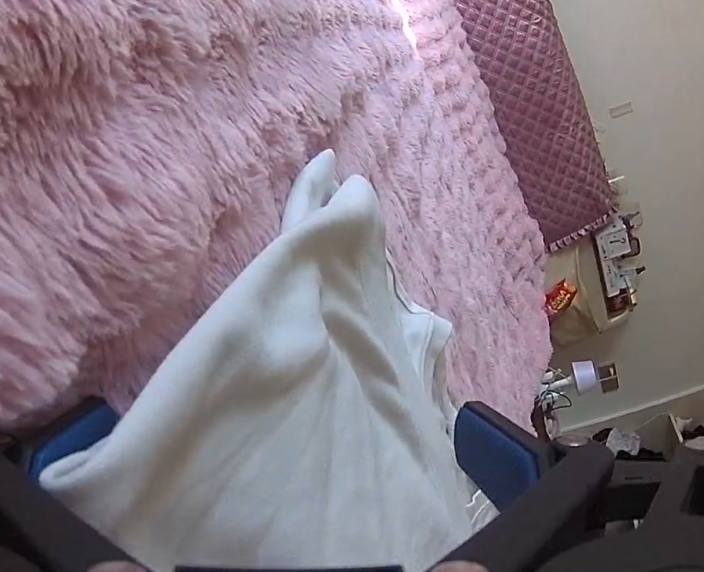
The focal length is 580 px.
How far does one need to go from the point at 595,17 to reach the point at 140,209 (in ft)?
7.37

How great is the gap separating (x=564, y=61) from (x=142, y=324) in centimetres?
205.1

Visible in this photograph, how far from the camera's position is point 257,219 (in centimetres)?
22.4

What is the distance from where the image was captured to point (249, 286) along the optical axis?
181mm

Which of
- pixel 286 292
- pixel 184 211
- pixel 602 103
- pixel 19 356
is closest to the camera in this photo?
pixel 19 356

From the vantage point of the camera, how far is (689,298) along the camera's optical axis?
7.714 feet

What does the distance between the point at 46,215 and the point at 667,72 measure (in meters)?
2.39

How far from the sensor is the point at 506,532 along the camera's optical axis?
73 millimetres

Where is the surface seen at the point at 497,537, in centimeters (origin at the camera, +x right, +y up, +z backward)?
(2.0, -3.3, -7.2)

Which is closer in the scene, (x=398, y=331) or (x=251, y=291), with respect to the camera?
(x=251, y=291)

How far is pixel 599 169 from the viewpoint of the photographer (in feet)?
6.59

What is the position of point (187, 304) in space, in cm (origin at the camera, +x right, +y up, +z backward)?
(-4.8, -0.5, -16.6)

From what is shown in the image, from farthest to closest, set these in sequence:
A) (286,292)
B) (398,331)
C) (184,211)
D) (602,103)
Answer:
1. (602,103)
2. (398,331)
3. (286,292)
4. (184,211)

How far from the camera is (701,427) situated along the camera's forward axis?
2589 mm

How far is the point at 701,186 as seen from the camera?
211.5 centimetres

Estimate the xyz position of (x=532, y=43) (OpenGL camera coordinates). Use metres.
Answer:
(0.624, 0.805, -1.798)

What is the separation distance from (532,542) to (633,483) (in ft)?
0.08

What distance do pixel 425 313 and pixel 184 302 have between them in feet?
0.93

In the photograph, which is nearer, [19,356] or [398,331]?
[19,356]

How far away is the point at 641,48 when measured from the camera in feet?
6.31

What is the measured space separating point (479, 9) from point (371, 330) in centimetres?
176.5

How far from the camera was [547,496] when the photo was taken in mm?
82

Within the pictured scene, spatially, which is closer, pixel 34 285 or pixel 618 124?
pixel 34 285
